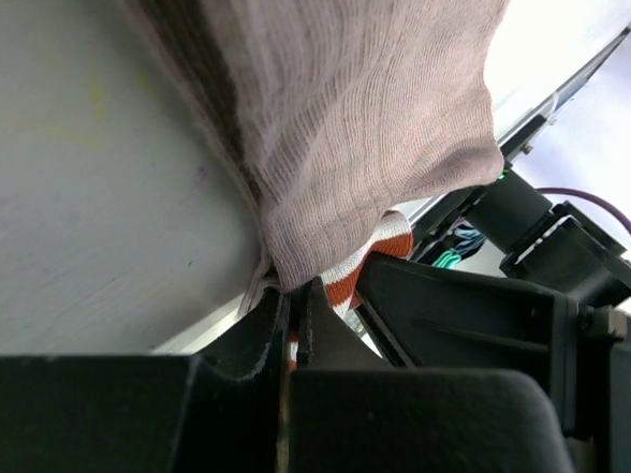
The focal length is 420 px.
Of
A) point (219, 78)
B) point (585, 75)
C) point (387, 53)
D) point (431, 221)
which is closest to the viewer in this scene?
point (219, 78)

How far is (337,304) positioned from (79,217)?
10.6cm

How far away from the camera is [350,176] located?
116 mm

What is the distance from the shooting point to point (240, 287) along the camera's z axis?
133 mm

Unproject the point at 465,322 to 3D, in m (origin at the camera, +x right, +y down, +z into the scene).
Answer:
(0.059, 0.034, 0.165)

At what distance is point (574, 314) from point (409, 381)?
15.6 cm

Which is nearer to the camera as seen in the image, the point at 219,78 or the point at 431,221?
the point at 219,78

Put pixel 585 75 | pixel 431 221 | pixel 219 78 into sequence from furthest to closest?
pixel 585 75 > pixel 431 221 > pixel 219 78

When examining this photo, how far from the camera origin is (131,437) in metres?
0.03

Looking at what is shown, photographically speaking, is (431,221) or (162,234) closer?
(162,234)

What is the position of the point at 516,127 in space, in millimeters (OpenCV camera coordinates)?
(179, -98, 370)

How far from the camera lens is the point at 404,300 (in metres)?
0.17

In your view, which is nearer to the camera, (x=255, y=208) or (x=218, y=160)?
(x=218, y=160)

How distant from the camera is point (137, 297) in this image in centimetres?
8.7

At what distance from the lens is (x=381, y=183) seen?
0.13 m

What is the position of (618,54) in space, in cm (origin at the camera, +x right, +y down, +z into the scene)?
(36.9, -22.2, 50.1)

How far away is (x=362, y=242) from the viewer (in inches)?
5.67

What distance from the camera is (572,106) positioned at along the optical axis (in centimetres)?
57.9

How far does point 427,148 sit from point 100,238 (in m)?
0.11

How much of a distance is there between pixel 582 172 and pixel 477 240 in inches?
9.38

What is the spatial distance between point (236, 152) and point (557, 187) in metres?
0.73

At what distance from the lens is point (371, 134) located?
0.11m

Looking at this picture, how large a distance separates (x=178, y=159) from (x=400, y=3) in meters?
0.05
